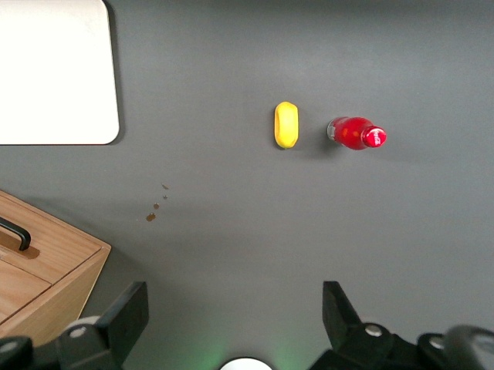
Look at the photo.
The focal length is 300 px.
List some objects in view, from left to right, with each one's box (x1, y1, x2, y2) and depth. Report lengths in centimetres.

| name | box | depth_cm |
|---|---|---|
| wooden drawer box | [0, 191, 110, 345] | 45.5 |
| white rectangular board | [0, 0, 119, 145] | 54.9 |
| yellow object | [274, 102, 299, 149] | 51.8 |
| red bottle | [327, 117, 387, 150] | 42.0 |

